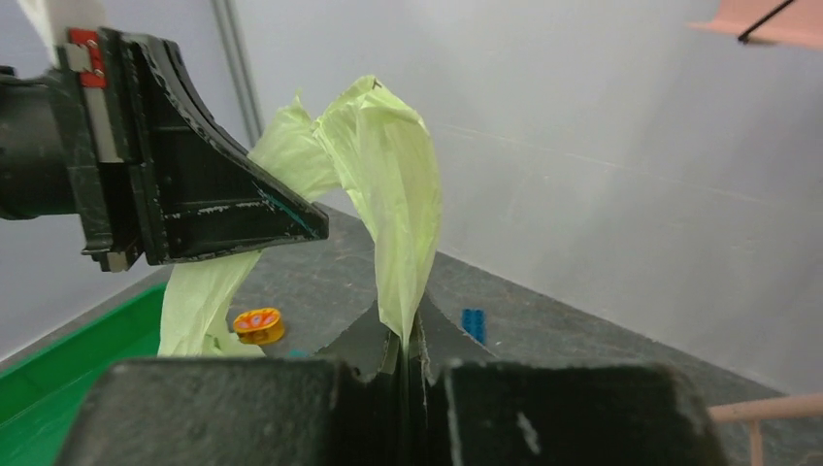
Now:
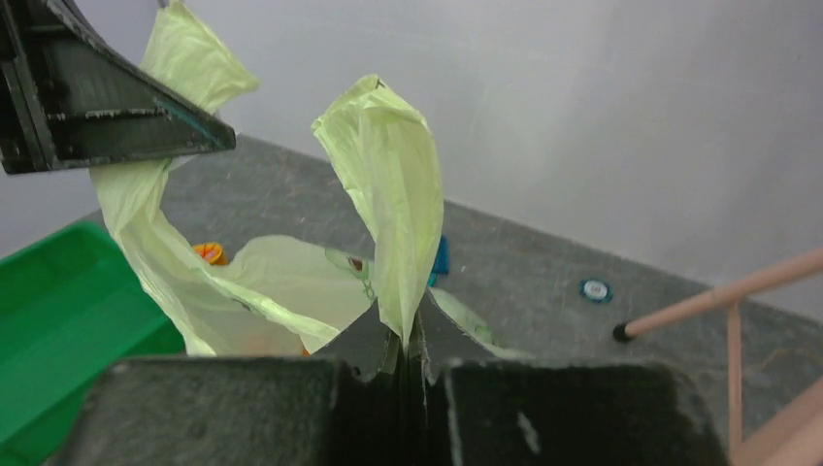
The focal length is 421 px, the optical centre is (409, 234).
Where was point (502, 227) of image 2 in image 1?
[536, 302]
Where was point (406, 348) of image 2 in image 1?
on the gripper
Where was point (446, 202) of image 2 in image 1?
[483, 272]
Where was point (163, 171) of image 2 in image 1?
moved
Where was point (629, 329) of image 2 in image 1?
hidden
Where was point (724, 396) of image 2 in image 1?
out of view
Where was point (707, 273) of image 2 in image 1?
[739, 363]
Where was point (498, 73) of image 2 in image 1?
[536, 166]
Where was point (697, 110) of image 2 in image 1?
[724, 216]
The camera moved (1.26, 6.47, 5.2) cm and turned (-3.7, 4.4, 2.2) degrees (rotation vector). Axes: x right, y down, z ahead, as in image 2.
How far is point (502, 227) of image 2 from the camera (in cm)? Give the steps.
Same point in image 1: (536, 302)
Lens distortion: small
With the camera's turn undone = (536, 302) rotated by (3.7, -4.4, -2.2) degrees = (503, 269)
Disparity in y = 269 - 227 = 42 px
Pixels from centre = 269 - 234 = 35 px
Depth = (focal length × move down - pixels from centre × move ahead) / disparity = (421 × 6.47 - 35 × 5.2) / 42 = (2723.87 - 182) / 42 = 2541.87 / 42 = 60.5 cm
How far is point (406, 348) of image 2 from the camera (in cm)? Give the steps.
Same point in image 1: it moves with the camera, so can't triangulate
Estimated depth ≈ 8.3 cm
